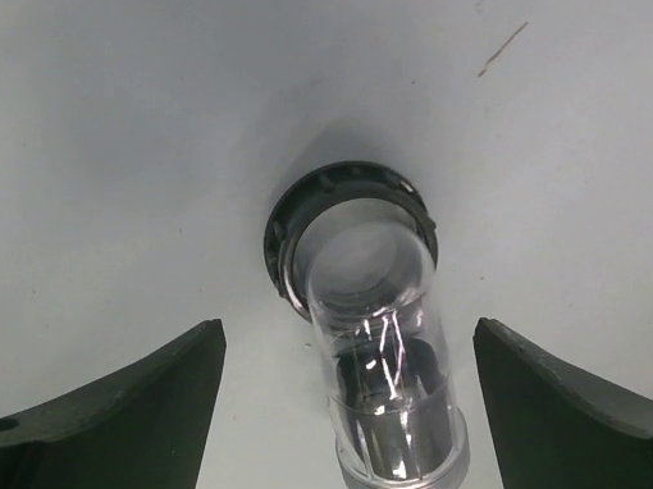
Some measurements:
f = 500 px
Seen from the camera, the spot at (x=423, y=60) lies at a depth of 17.7 centimetres.
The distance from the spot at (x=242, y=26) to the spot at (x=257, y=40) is 0.6 centimetres.
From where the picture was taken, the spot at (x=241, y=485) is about 23.9 centimetres away.
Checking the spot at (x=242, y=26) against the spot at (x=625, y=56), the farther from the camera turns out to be the spot at (x=625, y=56).
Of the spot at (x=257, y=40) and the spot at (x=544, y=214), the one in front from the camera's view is the spot at (x=257, y=40).
